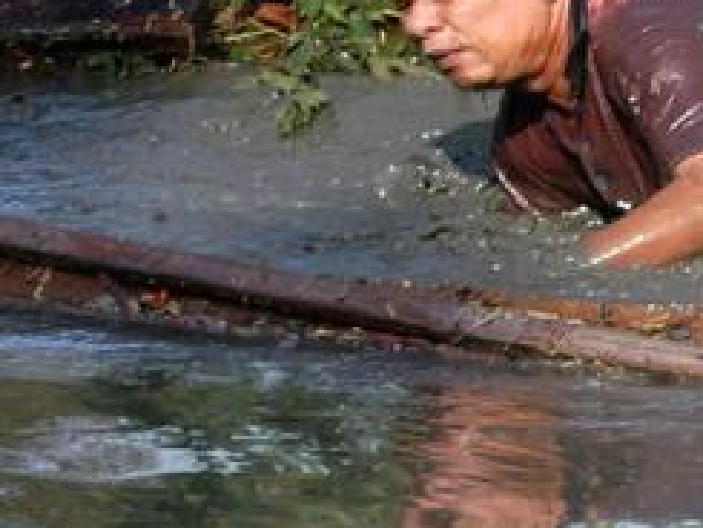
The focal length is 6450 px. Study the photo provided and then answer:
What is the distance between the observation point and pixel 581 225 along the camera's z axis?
1393cm

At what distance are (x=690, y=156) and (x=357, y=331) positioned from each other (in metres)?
0.78

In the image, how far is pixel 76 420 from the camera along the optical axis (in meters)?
11.1

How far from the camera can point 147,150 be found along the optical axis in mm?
15876

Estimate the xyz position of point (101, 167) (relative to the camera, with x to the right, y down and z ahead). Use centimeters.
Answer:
(-60, -23, 1563)

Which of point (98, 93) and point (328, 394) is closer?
point (328, 394)

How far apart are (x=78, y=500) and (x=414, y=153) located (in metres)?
5.81

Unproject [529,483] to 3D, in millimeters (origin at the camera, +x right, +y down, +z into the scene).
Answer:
(282, 348, 10236)

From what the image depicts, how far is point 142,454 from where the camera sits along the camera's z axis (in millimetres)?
10605

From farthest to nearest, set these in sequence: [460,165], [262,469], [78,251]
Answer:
[460,165]
[78,251]
[262,469]

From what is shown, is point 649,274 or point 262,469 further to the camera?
point 649,274

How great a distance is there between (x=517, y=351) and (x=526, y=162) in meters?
1.91

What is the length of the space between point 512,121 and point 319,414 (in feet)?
8.27

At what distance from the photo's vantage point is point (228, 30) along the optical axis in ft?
57.2

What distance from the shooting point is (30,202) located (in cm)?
1509

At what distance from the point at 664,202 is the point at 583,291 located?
0.43m

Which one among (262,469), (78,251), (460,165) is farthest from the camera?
(460,165)

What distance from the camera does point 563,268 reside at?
1341 cm

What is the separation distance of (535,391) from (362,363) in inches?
22.3

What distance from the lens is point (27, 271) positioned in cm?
1301

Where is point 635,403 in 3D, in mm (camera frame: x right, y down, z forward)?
(502, 246, 11406)

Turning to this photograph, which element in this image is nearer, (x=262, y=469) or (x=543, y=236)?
(x=262, y=469)

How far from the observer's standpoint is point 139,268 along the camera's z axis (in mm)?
12622
